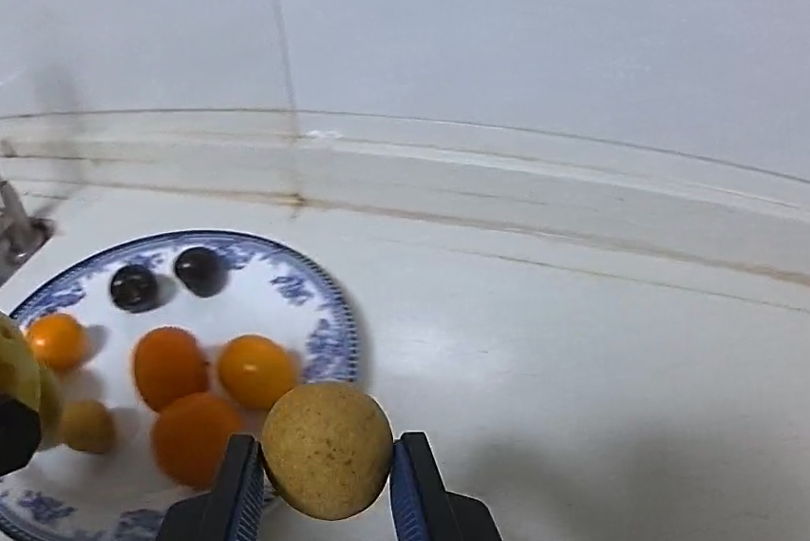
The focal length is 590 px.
1. Straight-line distance, the small speckled fruit near (325, 438) to the metal tap near (9, 220), in cm? Use a full sentence.
The 3D distance between the small speckled fruit near (325, 438) and the metal tap near (9, 220) comes to 39.5 cm.
2. Planning a pinch grasp: is the small speckled fruit near (325, 438) narrower than the 4 cm finger gap?
yes
3. Which is at less depth: the small speckled fruit near (325, 438) or the metal tap near (9, 220)? Use a full sentence.
When the small speckled fruit near (325, 438) and the metal tap near (9, 220) are compared by distance to the camera, the closer is the small speckled fruit.
